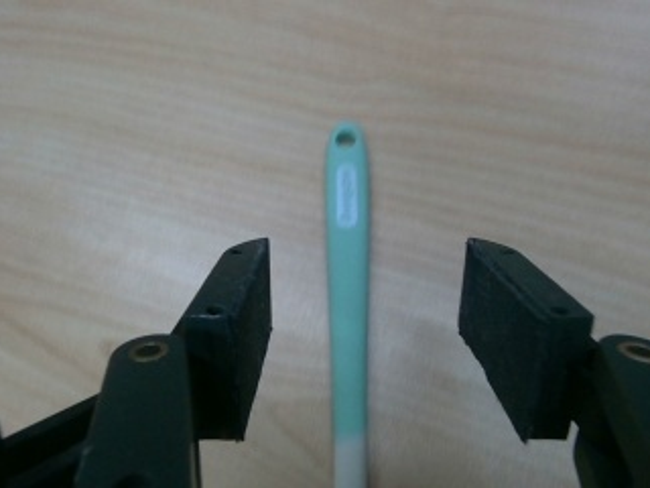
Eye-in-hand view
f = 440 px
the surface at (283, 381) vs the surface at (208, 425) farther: the surface at (283, 381)
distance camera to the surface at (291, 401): 13.5 centimetres
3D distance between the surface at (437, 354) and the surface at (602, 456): 7.3 centimetres
